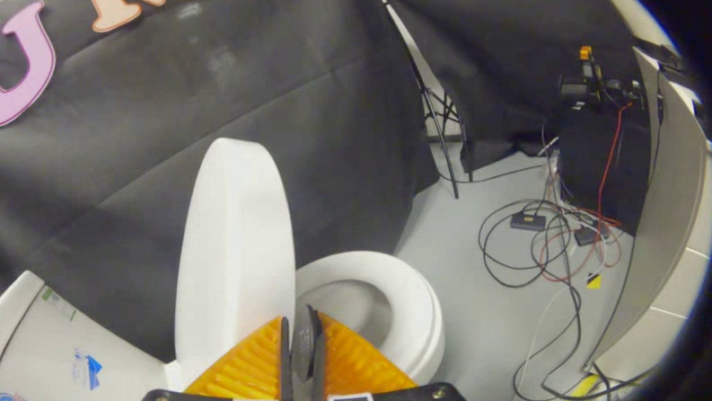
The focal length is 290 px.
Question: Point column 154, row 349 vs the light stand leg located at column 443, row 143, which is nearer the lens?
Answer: point column 154, row 349

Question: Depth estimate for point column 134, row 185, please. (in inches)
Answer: about 20.4 in

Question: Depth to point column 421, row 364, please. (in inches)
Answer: about 11.7 in

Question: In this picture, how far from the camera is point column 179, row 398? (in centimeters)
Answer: about 5.4 cm

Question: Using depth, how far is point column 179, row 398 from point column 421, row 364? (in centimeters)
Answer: about 31.9 cm

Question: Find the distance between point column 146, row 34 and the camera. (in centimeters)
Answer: about 44.7 cm

